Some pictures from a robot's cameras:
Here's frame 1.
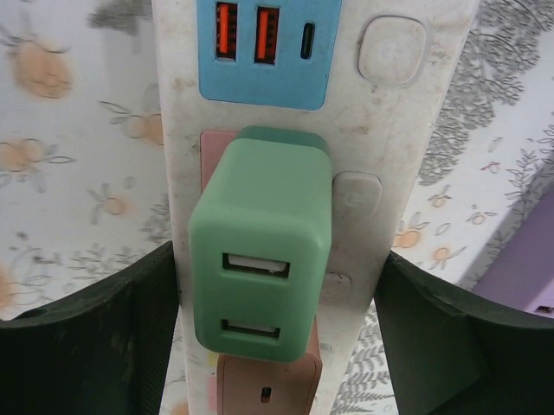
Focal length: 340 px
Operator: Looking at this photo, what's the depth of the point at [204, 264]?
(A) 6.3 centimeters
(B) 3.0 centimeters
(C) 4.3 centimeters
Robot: A
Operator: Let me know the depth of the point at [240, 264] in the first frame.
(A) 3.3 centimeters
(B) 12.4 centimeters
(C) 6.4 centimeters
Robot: C
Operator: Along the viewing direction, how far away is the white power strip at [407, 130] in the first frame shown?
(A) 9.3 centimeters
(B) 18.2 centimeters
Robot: A
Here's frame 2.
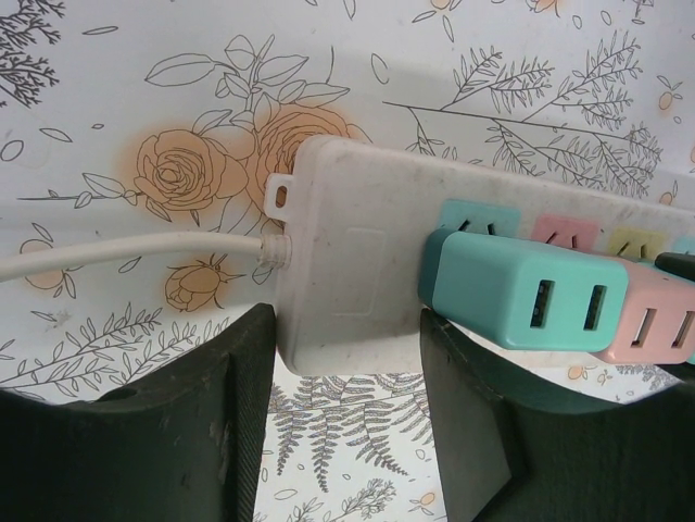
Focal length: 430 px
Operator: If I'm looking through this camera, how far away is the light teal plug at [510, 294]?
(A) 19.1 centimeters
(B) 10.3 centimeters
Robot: B
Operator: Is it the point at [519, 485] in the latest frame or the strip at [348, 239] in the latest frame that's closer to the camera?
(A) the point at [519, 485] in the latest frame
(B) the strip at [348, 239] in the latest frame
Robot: A
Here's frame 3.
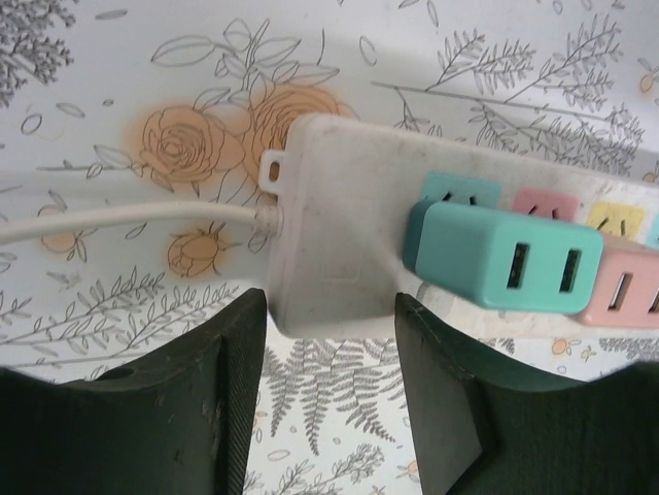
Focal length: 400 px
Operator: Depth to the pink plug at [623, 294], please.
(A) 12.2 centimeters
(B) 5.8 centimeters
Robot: A
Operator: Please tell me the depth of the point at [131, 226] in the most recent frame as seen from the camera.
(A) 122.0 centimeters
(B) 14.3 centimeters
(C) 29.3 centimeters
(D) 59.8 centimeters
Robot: B
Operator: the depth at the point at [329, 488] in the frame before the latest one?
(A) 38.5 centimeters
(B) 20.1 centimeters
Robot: B
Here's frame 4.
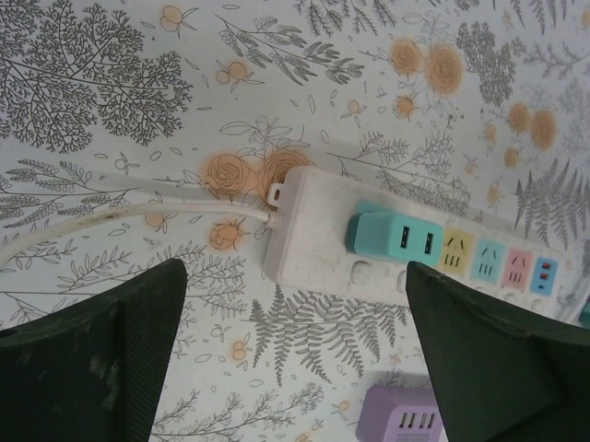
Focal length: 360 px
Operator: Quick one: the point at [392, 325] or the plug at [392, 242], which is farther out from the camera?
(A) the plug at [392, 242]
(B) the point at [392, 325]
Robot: B
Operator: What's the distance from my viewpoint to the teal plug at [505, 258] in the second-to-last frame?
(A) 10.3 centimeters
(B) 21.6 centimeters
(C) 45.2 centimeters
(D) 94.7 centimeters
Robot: A
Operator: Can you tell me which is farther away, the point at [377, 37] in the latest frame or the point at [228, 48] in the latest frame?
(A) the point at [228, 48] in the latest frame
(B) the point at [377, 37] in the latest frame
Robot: B
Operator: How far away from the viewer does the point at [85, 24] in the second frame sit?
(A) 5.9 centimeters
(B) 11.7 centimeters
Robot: B
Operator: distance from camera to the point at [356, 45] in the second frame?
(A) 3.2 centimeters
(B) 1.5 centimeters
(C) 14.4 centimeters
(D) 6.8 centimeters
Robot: C
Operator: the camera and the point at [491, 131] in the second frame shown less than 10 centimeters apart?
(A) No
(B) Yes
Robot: A
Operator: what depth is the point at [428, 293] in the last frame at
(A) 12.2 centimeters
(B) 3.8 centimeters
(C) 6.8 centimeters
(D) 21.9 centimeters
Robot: A
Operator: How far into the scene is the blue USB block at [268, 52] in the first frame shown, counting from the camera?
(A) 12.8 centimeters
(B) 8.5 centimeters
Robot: B
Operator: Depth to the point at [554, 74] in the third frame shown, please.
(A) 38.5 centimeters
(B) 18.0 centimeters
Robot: B
